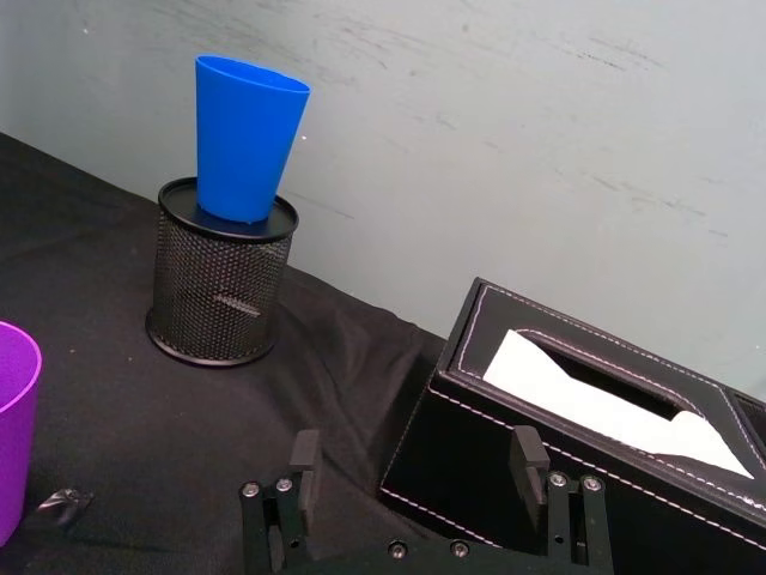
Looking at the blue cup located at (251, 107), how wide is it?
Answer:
4.9cm
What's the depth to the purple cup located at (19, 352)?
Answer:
17.6cm
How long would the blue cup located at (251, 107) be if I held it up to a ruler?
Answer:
9.3cm
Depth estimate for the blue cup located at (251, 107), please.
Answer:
24.0cm
